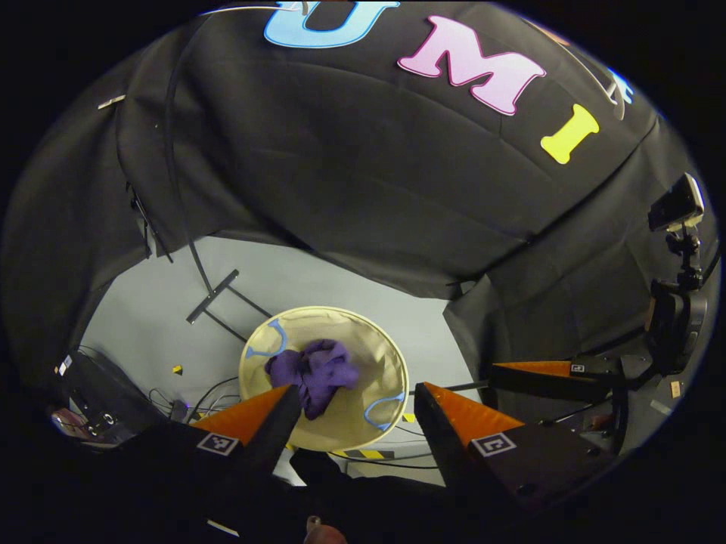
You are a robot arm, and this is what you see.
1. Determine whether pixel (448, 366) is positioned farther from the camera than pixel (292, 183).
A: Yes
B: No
A: Yes
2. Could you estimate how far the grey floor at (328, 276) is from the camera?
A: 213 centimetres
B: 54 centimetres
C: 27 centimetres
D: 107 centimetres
D: 107 centimetres
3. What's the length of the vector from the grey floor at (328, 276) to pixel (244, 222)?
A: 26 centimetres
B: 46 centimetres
B: 46 centimetres
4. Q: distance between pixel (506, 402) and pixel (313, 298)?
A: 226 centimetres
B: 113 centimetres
B: 113 centimetres
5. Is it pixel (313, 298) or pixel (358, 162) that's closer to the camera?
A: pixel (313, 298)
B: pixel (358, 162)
B: pixel (358, 162)
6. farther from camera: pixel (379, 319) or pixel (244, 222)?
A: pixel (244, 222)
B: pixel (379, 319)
B: pixel (379, 319)
